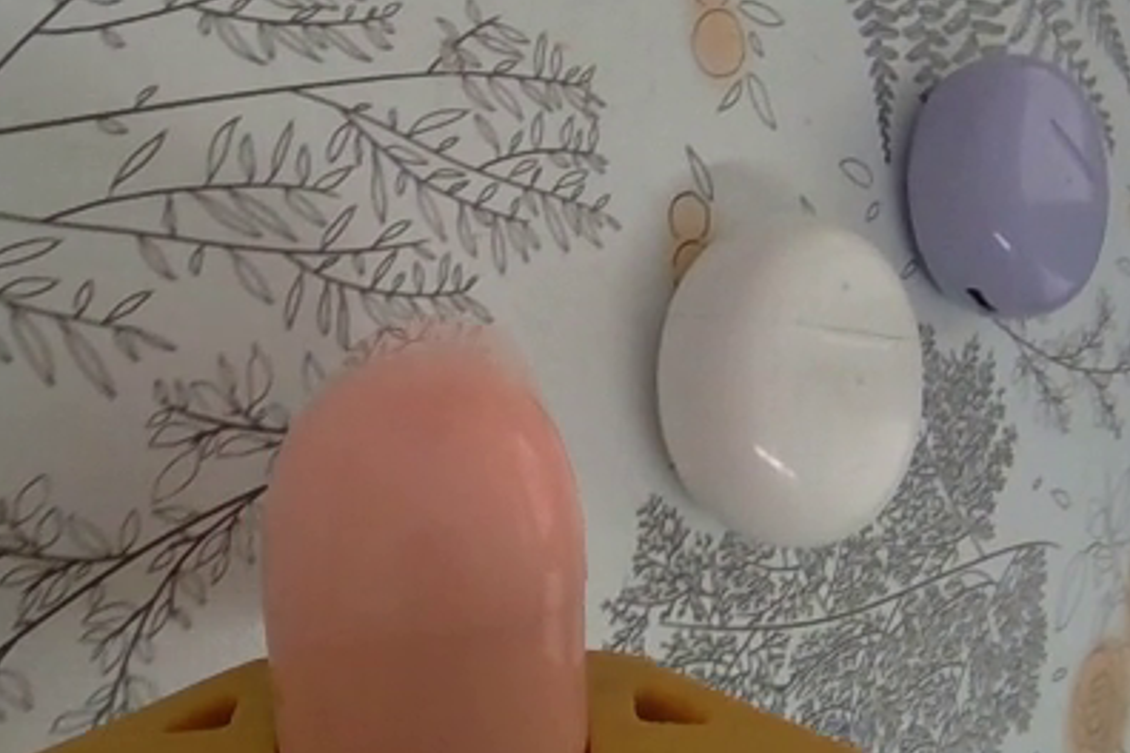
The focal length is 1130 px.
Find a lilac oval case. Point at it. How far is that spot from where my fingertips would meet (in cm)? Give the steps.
Where the fingertips would meet: pixel (438, 721), depth ≈ 9.3 cm
Lilac oval case: pixel (1008, 146), depth ≈ 19.6 cm
Forward = object depth - fingertip depth = 19.6 - 9.3 = 10.3 cm
Right of the fingertips ≈ 10.2 cm
Down from the fingertips ≈ -6.2 cm
Distance = √(forward² + right² + down²) = √(10.3² + 10.2² + (-6.2)²) = 15.8 cm
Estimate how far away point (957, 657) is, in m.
0.215
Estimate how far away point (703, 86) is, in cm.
17.6
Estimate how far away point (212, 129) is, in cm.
12.6
